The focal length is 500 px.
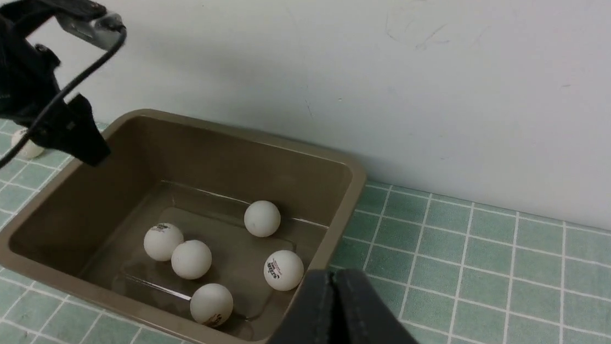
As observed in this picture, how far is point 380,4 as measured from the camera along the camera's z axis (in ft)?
1.463

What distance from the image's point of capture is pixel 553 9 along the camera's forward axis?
39.6 centimetres

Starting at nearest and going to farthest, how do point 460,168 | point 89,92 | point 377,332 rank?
point 377,332 → point 460,168 → point 89,92

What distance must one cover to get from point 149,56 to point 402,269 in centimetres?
38.8

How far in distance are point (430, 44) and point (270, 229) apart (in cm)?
25.4

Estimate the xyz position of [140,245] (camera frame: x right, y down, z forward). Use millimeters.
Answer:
(-188, 84, 574)

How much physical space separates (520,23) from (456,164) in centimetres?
18.3

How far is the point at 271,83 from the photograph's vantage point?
22.33 inches

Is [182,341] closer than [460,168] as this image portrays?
Yes

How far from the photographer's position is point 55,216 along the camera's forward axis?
51.5cm

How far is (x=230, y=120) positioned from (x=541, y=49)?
1.216ft

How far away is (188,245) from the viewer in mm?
523

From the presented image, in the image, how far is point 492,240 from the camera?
0.542m

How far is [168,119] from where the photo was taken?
0.578 meters

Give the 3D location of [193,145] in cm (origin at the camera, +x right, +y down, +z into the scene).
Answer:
(-13.0, -3.1, 58.3)

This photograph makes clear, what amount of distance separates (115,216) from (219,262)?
5.47 inches

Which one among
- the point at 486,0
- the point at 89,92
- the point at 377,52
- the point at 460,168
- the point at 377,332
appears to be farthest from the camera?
the point at 89,92

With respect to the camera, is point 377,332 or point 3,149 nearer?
point 377,332

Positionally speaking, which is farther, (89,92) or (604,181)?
(89,92)

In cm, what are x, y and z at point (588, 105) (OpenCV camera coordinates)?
(25.6, -6.1, 44.6)

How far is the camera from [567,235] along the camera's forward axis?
53.7 cm

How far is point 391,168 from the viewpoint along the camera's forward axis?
0.597m

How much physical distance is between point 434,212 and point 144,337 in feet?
1.124
